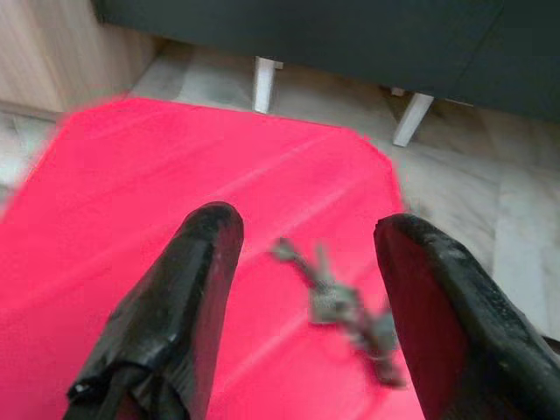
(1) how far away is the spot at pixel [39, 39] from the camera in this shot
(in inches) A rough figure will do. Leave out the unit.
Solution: 25
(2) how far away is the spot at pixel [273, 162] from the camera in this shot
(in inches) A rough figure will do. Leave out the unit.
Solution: 10
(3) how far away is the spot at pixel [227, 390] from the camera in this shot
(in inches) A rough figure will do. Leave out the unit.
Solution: 6
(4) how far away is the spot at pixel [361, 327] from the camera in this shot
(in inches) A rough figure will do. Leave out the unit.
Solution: 7
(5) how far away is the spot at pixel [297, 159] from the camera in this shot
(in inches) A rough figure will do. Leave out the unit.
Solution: 10
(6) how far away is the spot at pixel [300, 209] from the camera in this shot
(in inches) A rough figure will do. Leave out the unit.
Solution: 9
